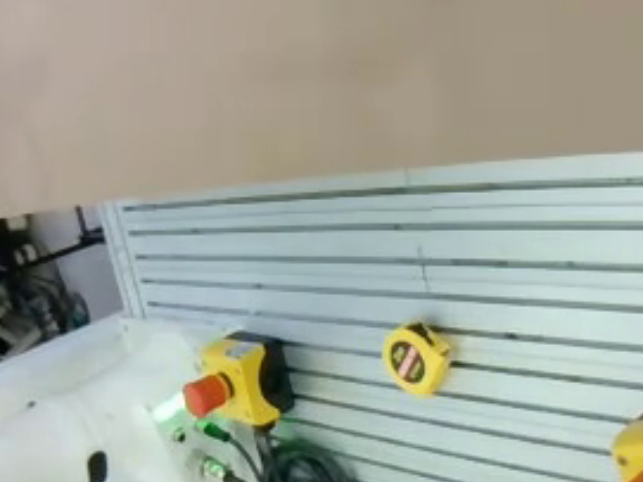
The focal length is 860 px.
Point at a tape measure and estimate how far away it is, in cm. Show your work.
Pixel: (418, 354)
Edge pixels: (391, 332), (443, 384)
Apparent size = √((443 - 391)² + (384 - 332)²) = 74 px
Physical size ≈ 6.3 cm
Distance from the camera = focal length × physical size / apparent size = 860 × 6.3 / 74 = 73.2 cm
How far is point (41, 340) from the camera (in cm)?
328.7
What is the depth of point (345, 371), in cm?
83.0
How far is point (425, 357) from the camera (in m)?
0.72
